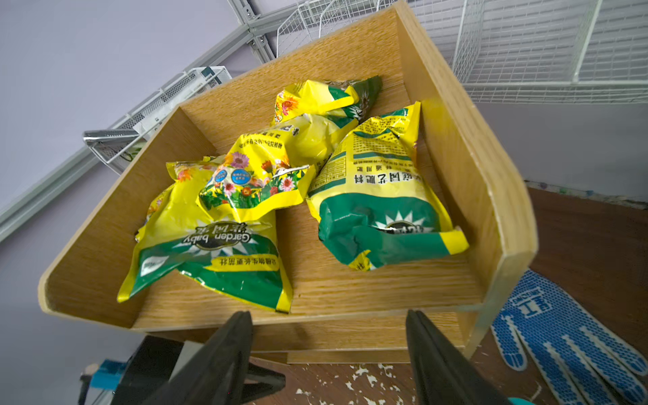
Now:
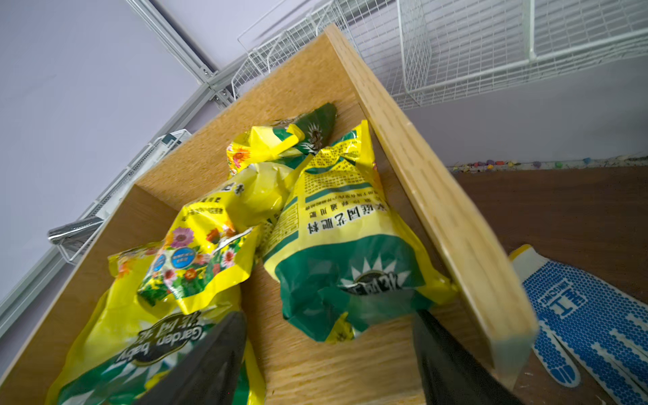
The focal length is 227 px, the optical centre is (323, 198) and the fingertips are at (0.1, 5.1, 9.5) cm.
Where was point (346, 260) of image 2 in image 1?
[382, 209]
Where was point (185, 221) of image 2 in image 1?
[242, 148]
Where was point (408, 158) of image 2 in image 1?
[470, 131]
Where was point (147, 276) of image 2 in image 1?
[209, 184]
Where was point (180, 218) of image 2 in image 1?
[237, 144]
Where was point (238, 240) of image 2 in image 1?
[297, 171]
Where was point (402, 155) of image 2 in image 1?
[465, 128]
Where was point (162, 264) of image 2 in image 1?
[224, 177]
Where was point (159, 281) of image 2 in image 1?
[219, 191]
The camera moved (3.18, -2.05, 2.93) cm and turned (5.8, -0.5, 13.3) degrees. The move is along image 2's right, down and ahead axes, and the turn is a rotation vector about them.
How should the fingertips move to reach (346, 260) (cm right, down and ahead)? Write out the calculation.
In image 1: (382, 209)
Lens distortion: small, but non-square pixels can throw off triangulation
Depth by eye ≈ 11.0 cm
Right of the camera ≈ 1.1 cm
Down from the camera ≈ 2.8 cm
From the fingertips = (right, down, depth) - fingertips = (1.1, 2.8, 11.0) - (0.1, 5.1, 9.5) = (1.0, -2.3, 1.5) cm
Between the fingers? no
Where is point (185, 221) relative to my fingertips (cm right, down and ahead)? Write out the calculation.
In image 1: (242, 148)
Lens distortion: small
With the camera's turn undone = (242, 148) rotated by (-5.8, 0.5, -13.3) degrees = (239, 191)
Parallax in x = 239 - 185 = 54 px
Pixels from centre = 239 - 323 = -84 px
Depth = (focal length × move right - pixels from centre × move ahead) / parallax = (227 × 3.18 - (-84) × 2.93) / 54 = (721.86 - (-246.12)) / 54 = 967.98 / 54 = 17.9 cm
Right of the camera = (x - centre x) × depth / focal length = (185 - 323) × 17.9 / 227 = -10.9 cm
Down from the camera = (y - centre y) × depth / focal length = (221 - 198) × 17.9 / 227 = 1.8 cm
From the fingertips = (right, down, depth) - fingertips = (-10.9, 1.8, 17.9) - (0.1, 5.1, 9.5) = (-11.0, -3.3, 8.4) cm
Between the fingers? no
